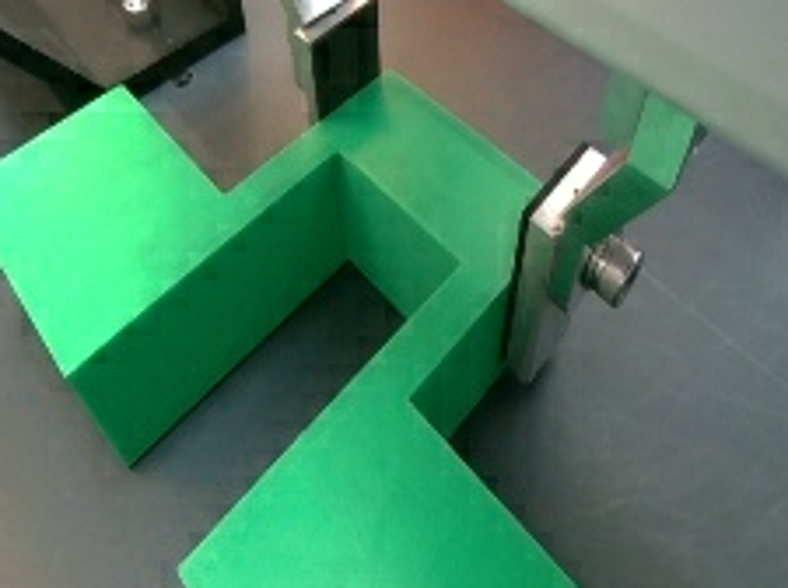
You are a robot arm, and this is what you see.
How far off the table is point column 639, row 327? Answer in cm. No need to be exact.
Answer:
0 centimetres
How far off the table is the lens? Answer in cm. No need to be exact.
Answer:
12 centimetres
